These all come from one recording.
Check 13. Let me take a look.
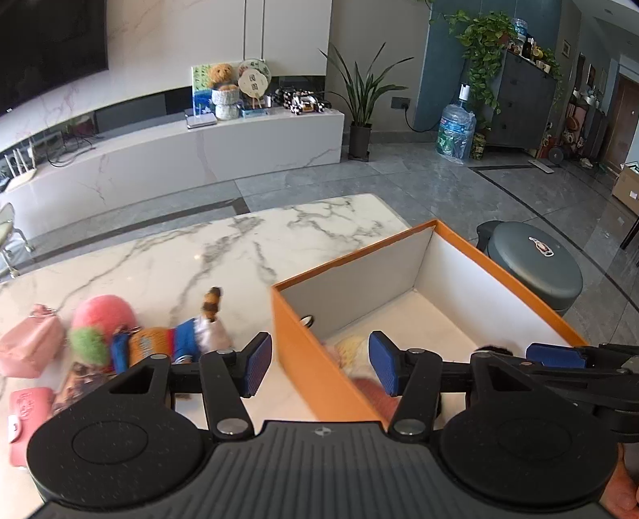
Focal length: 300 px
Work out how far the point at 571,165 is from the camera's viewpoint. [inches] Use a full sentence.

The point at 571,165 lies at roughly 108.3 inches from the camera.

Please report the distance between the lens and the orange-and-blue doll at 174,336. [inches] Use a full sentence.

Seen from the camera, the orange-and-blue doll at 174,336 lies at a depth of 10.4 inches.

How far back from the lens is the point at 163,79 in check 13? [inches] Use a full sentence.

By my estimate, the point at 163,79 in check 13 is 46.5 inches from the camera.

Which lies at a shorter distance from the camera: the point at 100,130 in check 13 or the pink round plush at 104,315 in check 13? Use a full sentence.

Looking at the point at 100,130 in check 13 and the pink round plush at 104,315 in check 13, the camera sits closer to the pink round plush at 104,315 in check 13.

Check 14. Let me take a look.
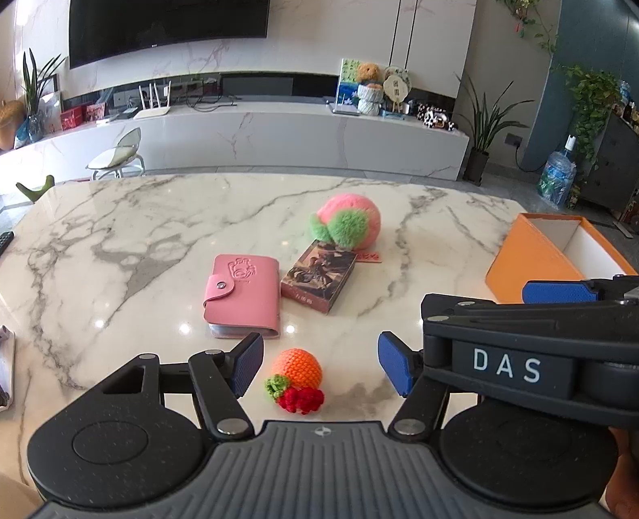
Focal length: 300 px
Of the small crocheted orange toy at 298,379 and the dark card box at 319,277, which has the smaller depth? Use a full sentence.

In this photo, of the small crocheted orange toy at 298,379 and the dark card box at 319,277, the one closer to the camera is the small crocheted orange toy.

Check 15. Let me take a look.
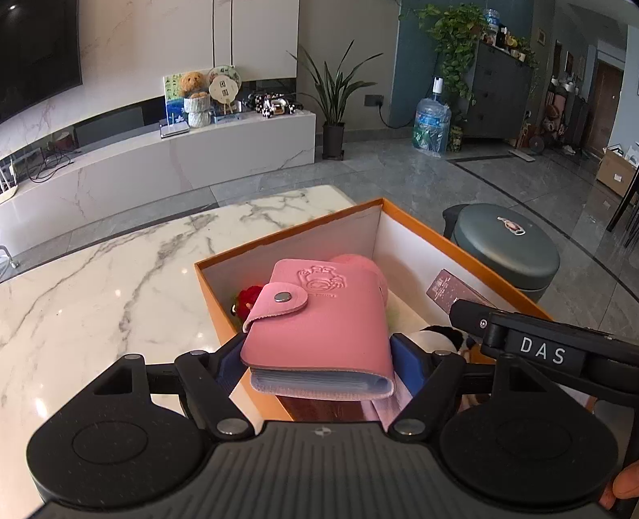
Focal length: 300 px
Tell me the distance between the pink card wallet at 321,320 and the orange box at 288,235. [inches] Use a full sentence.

Between the pink card wallet at 321,320 and the orange box at 288,235, the distance is 5.6 inches.

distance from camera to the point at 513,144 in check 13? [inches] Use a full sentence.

From where the picture was taken, the point at 513,144 in check 13 is about 85.8 inches away.

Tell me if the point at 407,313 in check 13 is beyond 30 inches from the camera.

Nope.

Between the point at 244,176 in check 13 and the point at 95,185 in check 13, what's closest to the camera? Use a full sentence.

Looking at the point at 244,176 in check 13 and the point at 95,185 in check 13, the camera sits closer to the point at 95,185 in check 13.

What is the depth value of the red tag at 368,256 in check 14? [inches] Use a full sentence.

The camera's distance to the red tag at 368,256 in check 14 comes out to 15.5 inches.

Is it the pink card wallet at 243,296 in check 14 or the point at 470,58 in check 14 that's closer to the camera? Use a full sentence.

Depth-wise, of the pink card wallet at 243,296 in check 14 and the point at 470,58 in check 14, the nearer is the pink card wallet at 243,296 in check 14.

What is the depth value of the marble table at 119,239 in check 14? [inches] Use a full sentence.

The marble table at 119,239 in check 14 is at a depth of 14.7 inches.

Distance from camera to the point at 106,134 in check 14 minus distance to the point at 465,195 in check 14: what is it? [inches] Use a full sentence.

Relative to the point at 465,195 in check 14, the point at 106,134 in check 14 is further back by 25.0 inches.

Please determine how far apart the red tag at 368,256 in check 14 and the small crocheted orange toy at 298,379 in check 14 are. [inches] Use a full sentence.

distance from the red tag at 368,256 in check 14 to the small crocheted orange toy at 298,379 in check 14 is roughly 8.4 inches

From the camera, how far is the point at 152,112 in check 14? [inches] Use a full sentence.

The point at 152,112 in check 14 lies at roughly 50.9 inches from the camera.

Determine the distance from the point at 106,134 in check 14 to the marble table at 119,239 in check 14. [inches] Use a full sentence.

Between the point at 106,134 in check 14 and the marble table at 119,239 in check 14, the distance is 54.5 inches.

